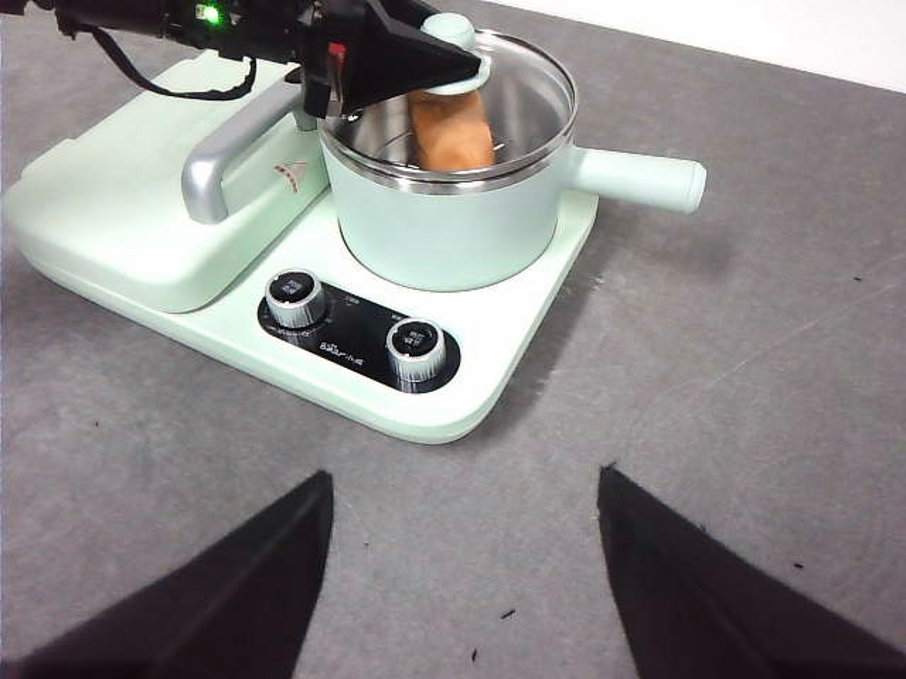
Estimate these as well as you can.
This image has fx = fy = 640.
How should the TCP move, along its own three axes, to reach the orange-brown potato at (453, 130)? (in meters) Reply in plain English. Measured from the fingertips in the gripper's own frame, the orange-brown potato at (453, 130) lies 0.007 meters to the left, 0.049 meters up and 0.296 meters forward.
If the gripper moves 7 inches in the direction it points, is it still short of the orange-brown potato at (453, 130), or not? Yes
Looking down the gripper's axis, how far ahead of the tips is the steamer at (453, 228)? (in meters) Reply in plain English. The axial distance from the jaws to the steamer at (453, 228) is 0.259 meters.
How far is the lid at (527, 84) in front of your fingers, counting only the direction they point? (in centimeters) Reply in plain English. Depth-wise, along the approach, the lid at (527, 84) lies in front of the fingers by 34.1 centimeters.
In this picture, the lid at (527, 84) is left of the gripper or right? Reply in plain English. Compared with the jaws, the lid at (527, 84) is off to the right.
